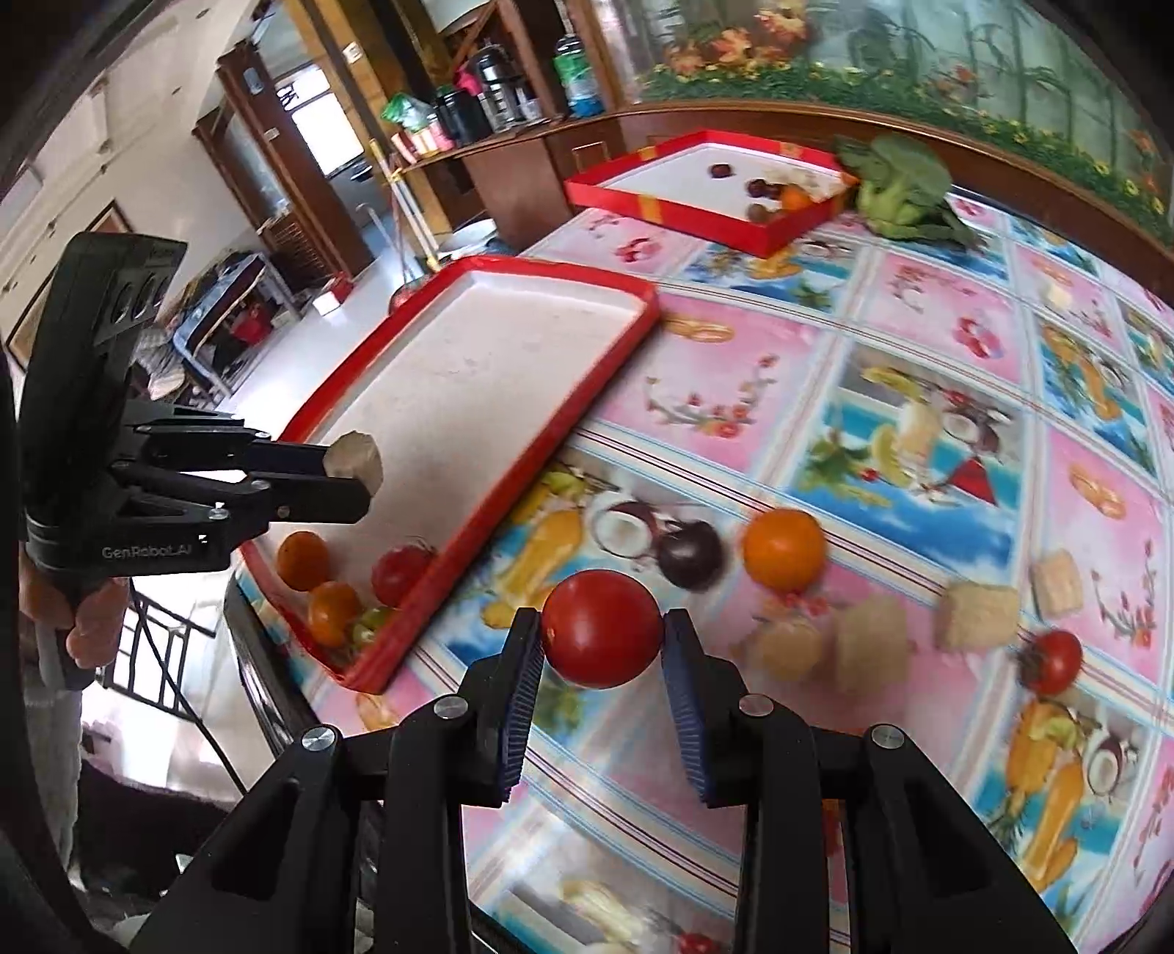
- Does the red tomato measure less than 1.4 centimeters from side to side?
1: No 2: Yes
- 1: No
- Along the viewing direction, how far away is the tray?
1: 30.6 centimeters 2: 56.8 centimeters
- 1: 30.6 centimeters
- please estimate depth for the dark plum
1: 60.1 centimeters 2: 17.4 centimeters 3: 39.8 centimeters 4: 26.3 centimeters
- 2: 17.4 centimeters
- distance from camera to the red tomato?
1: 42.1 centimeters 2: 20.9 centimeters 3: 84.6 centimeters 4: 10.4 centimeters
- 4: 10.4 centimeters
- Calculate the distance from the dark plum at column 690, row 561 to the tray at column 483, row 352.
1: 22.2 centimeters 2: 10.4 centimeters
- 1: 22.2 centimeters
